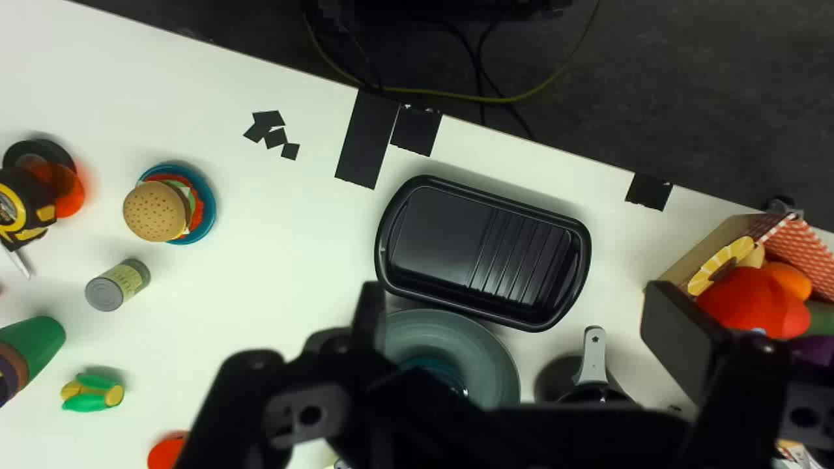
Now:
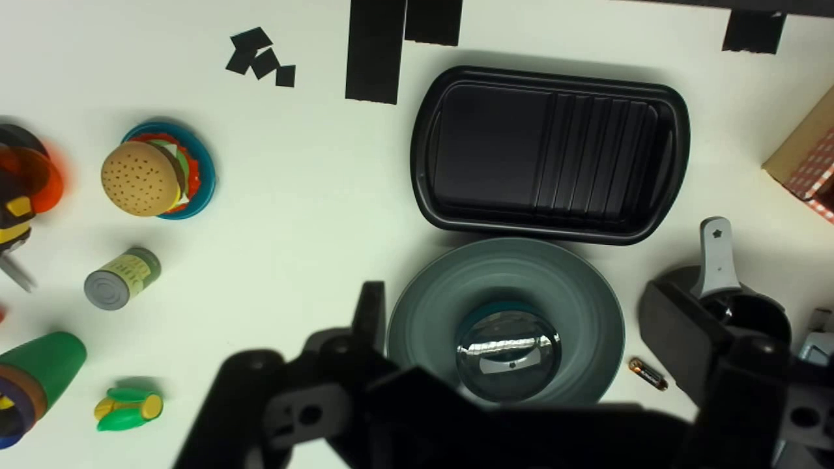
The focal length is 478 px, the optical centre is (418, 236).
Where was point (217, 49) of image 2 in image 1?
[239, 119]
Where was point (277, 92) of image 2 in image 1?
[281, 161]
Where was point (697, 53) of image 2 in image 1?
[605, 199]
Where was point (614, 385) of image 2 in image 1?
hidden
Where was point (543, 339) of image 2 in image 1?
hidden
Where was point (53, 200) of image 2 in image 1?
[72, 209]
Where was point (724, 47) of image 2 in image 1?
[626, 198]
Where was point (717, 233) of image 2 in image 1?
[595, 338]
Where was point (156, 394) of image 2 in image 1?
[120, 385]
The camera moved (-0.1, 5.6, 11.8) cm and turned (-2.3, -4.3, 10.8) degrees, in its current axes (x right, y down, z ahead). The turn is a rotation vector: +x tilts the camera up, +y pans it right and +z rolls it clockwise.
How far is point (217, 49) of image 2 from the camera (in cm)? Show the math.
In image 1: (239, 119)
Lens distortion: small
With the camera's turn undone = (239, 119) rotated by (2.3, 4.3, -10.8) degrees = (257, 134)
Shift in y = 134 - 49 = 85 px
Pixels from centre = 134 - 236 = -102 px
Depth = (focal length × move down - pixels from centre × move ahead) / shift = (478 × 5.6 - (-102) × 11.8) / 85 = (2676.8 - (-1203.6)) / 85 = 3880.4 / 85 = 45.7 cm
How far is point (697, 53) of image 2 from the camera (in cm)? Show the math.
In image 1: (605, 199)
Lens distortion: small
With the camera's turn undone = (605, 199) rotated by (2.3, 4.3, -10.8) degrees = (636, 139)
Shift in y = 139 - 53 = 86 px
Pixels from centre = 139 - 236 = -97 px
Depth = (focal length × move down - pixels from centre × move ahead) / shift = (478 × 5.6 - (-97) × 11.8) / 86 = (2676.8 - (-1144.6)) / 86 = 3821.4 / 86 = 44.4 cm
